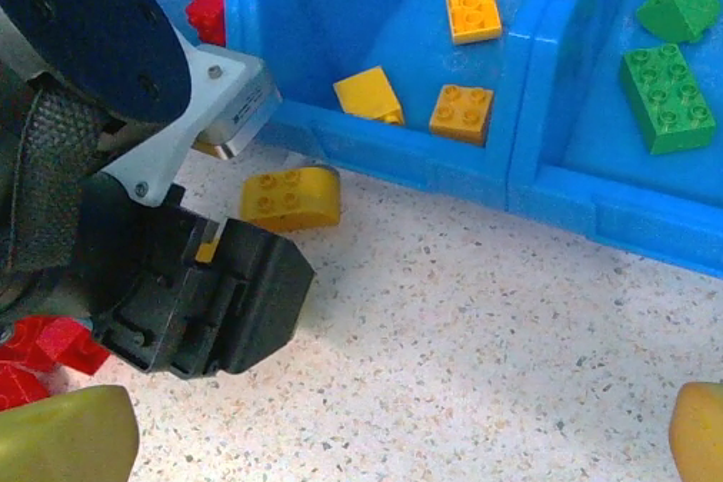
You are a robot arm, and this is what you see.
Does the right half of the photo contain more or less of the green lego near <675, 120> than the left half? more
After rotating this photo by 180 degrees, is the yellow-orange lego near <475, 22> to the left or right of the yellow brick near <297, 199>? left
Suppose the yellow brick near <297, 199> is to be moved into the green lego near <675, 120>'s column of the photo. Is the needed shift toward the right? yes
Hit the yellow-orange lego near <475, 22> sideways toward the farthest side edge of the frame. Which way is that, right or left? left
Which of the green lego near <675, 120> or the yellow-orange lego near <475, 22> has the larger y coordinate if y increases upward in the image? the yellow-orange lego
